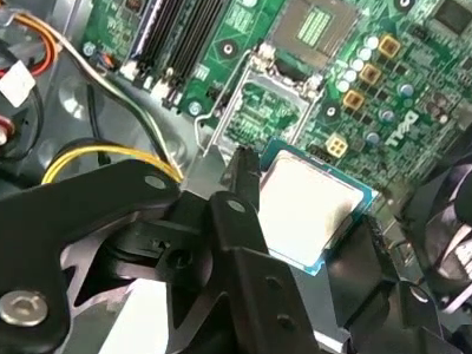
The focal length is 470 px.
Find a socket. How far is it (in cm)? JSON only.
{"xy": [314, 18], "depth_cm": 27.2}
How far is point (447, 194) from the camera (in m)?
0.26
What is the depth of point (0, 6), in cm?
24.8
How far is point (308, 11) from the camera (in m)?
0.27
